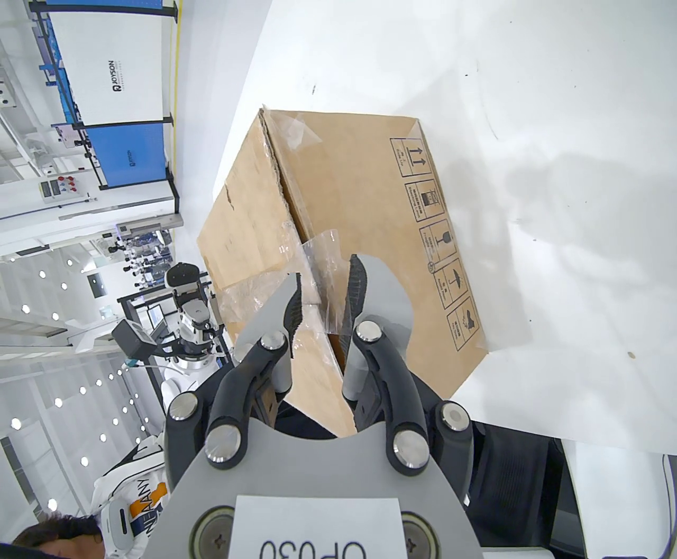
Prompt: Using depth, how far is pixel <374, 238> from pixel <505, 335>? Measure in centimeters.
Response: 16.4 centimeters

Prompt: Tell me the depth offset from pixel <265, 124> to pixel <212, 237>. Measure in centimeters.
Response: 16.7 centimeters

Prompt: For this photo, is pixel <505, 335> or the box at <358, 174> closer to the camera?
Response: the box at <358, 174>

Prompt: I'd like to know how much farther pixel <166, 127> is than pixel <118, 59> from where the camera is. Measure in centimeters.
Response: 101.2 centimeters

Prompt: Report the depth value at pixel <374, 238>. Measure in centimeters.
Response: 18.5 centimeters

